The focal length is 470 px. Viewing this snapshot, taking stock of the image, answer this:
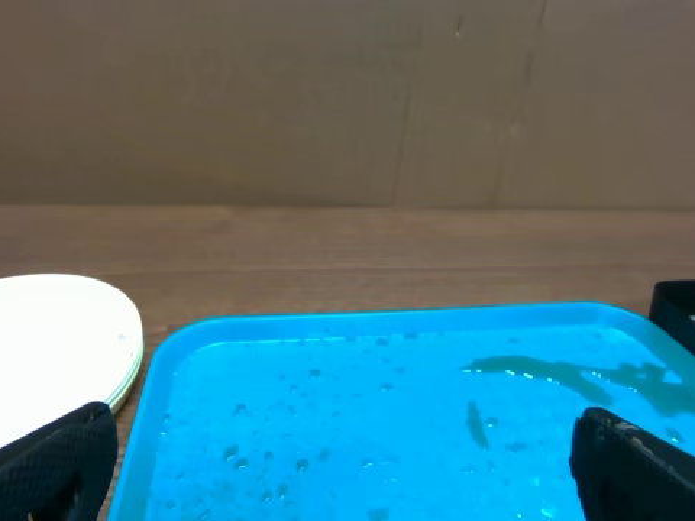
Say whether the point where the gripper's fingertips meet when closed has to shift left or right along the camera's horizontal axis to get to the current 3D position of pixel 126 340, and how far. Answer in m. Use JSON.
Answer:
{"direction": "left", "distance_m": 0.154}

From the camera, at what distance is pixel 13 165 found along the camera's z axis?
0.574 meters

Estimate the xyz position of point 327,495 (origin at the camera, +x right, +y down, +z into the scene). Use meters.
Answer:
(-0.011, 0.131, 0.260)

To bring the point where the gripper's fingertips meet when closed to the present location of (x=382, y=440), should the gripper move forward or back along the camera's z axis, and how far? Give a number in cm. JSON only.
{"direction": "forward", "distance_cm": 20.0}

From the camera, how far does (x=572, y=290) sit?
0.470 meters

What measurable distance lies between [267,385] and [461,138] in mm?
408

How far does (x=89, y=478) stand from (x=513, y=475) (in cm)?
25.7

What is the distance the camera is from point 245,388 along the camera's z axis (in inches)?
12.90

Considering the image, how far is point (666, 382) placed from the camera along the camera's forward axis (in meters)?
0.356

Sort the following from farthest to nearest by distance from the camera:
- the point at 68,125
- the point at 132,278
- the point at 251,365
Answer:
the point at 68,125
the point at 132,278
the point at 251,365

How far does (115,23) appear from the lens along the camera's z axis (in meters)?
0.499

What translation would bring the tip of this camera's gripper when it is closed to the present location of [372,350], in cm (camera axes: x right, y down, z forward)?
(2.1, 3.7, 27.4)

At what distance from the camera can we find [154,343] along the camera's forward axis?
14.43 inches

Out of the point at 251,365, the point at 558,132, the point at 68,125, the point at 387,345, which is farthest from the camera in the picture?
the point at 558,132

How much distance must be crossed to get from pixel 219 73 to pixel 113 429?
51.1 cm

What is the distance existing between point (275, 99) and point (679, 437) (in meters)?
0.493

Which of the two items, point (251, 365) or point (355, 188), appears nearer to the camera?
point (251, 365)

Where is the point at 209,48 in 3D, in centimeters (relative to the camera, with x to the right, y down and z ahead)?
(-15.3, -23.4, 51.7)

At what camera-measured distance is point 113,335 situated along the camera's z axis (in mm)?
342

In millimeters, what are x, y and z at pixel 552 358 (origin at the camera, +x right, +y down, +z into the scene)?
(164, 78, 374)

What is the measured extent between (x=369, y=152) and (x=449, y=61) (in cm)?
13.9

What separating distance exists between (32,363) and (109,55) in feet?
1.157

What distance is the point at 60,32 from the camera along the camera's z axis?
1.639 feet

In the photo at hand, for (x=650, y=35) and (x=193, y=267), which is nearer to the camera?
(x=193, y=267)

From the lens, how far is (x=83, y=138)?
56.1cm

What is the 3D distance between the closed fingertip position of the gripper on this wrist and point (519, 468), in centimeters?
23.3

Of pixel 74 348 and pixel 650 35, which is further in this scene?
pixel 650 35
